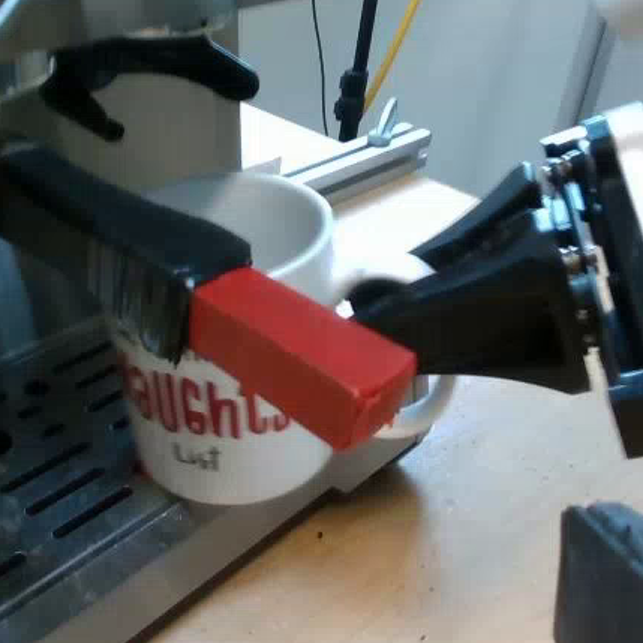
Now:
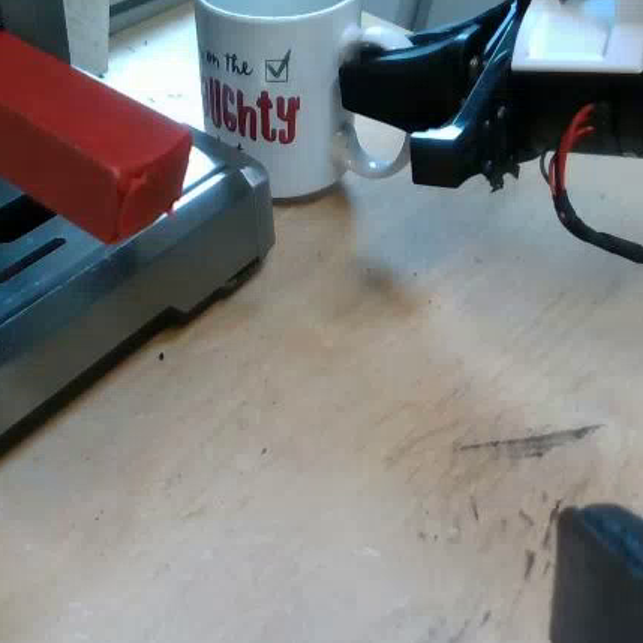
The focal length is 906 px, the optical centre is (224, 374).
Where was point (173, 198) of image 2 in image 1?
[395, 412]
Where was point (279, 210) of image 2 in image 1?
hidden
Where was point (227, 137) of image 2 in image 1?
hidden
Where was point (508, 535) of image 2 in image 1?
out of view
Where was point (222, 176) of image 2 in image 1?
hidden
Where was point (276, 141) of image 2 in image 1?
hidden
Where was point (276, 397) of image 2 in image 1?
[433, 584]
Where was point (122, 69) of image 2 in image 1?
hidden
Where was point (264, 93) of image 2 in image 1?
hidden
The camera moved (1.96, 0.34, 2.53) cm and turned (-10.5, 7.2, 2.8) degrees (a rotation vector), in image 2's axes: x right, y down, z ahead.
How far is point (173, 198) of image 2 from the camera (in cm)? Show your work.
Same point in image 1: (395, 412)
Lens distortion: small
Corrected for the turn = (395, 412) rotated by (10.5, -7.2, -2.8) degrees = (278, 240)
Parallax in x = 278 - 173 = 105 px
Pixels from centre = 278 - 224 = 54 px
Depth = (focal length * move right - pixels from centre * move ahead) / parallax = (906 * 1.96 - 54 * 2.53) / 105 = (1775.76 - 136.62) / 105 = 1639.14 / 105 = 15.6 cm
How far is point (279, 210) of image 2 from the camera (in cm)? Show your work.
Same point in image 1: hidden, so can't triangulate
Estimated depth ≈ 48.2 cm
